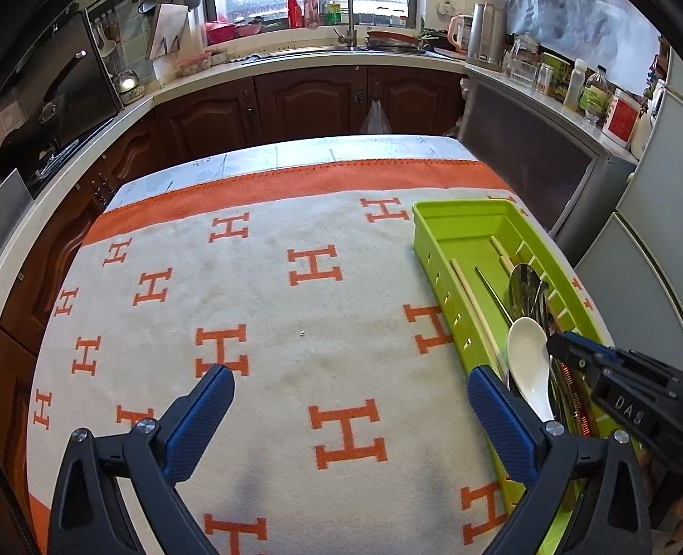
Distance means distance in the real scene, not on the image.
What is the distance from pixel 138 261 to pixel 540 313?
0.418 metres

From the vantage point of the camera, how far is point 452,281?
0.615 feet

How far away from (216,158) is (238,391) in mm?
402

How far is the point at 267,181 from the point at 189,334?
22.6 cm

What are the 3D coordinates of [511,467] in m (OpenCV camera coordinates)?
(0.054, 0.060, 0.061)

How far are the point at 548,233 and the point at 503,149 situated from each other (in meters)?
0.306

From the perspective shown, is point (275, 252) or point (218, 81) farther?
point (218, 81)

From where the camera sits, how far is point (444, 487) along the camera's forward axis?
13.5 centimetres

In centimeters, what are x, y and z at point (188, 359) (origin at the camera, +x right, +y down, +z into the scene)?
(-12.6, 6.6, 19.7)

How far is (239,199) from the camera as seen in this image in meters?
0.327

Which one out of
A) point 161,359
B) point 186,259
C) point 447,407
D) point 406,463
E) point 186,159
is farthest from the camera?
point 186,159

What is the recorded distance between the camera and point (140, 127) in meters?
0.593

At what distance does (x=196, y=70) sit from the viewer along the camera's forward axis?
805 millimetres

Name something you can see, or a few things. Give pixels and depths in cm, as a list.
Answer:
- green tray [458, 234]: 26.6 cm
- H-patterned cloth [268, 308]: 22.7 cm
- white spoon [528, 357]: 16.6 cm

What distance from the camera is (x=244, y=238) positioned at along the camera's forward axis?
0.281m

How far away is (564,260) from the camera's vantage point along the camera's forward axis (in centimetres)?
25.8

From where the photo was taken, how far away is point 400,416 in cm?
17.0

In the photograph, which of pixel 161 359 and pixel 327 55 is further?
pixel 327 55
